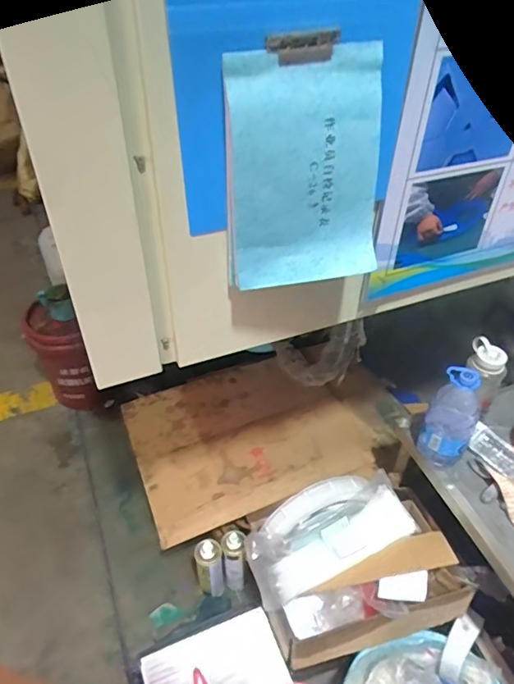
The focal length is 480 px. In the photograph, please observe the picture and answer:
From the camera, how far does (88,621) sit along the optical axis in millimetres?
1147

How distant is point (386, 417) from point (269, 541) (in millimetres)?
581

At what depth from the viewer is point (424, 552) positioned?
3.437 ft

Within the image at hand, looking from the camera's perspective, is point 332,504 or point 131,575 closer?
point 332,504

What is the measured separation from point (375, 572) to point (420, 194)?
783 millimetres

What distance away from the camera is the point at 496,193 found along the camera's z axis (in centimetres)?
84.5

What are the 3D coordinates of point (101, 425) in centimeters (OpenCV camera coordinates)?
(-50.4, 27.0, 154.5)

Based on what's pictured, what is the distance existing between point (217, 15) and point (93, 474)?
3.921 feet

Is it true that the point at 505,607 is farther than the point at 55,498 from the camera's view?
No

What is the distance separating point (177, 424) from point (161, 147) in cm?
93.3

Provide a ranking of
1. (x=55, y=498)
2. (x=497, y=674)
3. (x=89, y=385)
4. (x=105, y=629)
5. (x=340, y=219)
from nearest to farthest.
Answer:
(x=340, y=219) → (x=497, y=674) → (x=105, y=629) → (x=55, y=498) → (x=89, y=385)

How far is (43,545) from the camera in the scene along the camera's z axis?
1266mm

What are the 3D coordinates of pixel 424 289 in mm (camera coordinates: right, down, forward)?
(324, -101, 920)

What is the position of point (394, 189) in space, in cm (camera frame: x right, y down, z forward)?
(21.3, -23.7, 73.8)

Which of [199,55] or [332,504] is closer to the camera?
[199,55]

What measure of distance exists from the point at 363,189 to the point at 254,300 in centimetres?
22.5

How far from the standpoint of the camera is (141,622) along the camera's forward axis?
1.145 m

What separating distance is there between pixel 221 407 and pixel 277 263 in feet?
2.609

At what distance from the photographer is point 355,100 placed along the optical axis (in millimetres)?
602

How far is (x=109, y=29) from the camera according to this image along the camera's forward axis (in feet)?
1.775

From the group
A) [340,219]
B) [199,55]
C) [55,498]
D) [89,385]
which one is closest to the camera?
[199,55]

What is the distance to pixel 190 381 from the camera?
1.480 m

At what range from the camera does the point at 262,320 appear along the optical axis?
2.557 feet
